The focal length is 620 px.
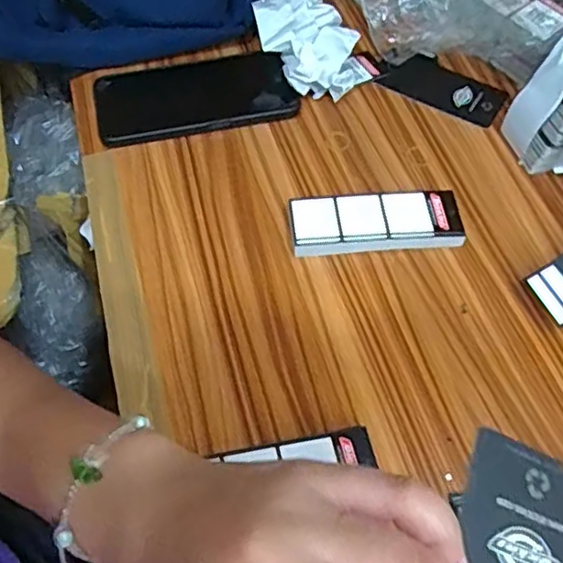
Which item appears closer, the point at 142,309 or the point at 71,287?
the point at 142,309

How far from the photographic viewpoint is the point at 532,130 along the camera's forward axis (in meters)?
0.49

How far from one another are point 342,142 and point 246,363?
208 millimetres

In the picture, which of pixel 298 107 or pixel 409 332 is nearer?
pixel 409 332

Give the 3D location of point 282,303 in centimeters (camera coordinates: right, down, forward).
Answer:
(-0.1, 1.4, 44.0)

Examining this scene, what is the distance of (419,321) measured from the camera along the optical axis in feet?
1.46

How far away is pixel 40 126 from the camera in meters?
0.51

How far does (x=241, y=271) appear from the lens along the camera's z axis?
449 millimetres

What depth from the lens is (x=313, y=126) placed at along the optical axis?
0.52 metres

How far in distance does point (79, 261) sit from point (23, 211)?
0.11 meters

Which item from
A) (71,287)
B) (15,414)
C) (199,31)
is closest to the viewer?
(15,414)

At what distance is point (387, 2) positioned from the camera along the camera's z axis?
49.2cm

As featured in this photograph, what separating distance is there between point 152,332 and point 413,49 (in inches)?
11.65

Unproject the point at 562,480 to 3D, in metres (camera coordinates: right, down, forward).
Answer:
(0.088, 0.062, 0.217)

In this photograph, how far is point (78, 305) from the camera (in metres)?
0.59

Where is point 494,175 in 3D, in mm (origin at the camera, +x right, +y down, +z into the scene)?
(164, -85, 505)

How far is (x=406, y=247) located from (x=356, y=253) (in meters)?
0.04

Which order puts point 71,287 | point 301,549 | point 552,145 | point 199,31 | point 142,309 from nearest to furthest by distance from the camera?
point 301,549
point 142,309
point 552,145
point 199,31
point 71,287

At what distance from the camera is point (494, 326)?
0.44m

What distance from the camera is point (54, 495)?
23.8 cm

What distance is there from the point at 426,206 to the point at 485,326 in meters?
0.09

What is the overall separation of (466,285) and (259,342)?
0.489ft

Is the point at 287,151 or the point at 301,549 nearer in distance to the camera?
the point at 301,549
